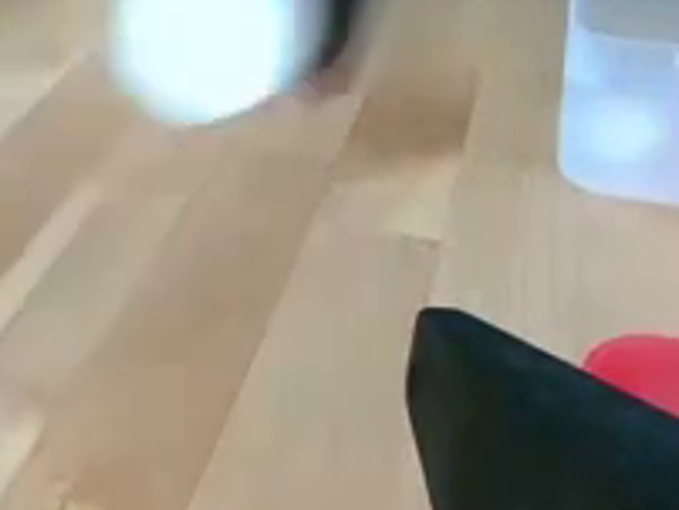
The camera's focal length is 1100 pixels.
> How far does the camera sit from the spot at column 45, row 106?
0.49 m
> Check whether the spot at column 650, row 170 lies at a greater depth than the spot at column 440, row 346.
Yep
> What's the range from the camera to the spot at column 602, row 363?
0.27 m
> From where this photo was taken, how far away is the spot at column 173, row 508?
0.29 m
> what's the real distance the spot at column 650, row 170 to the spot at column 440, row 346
0.36 m
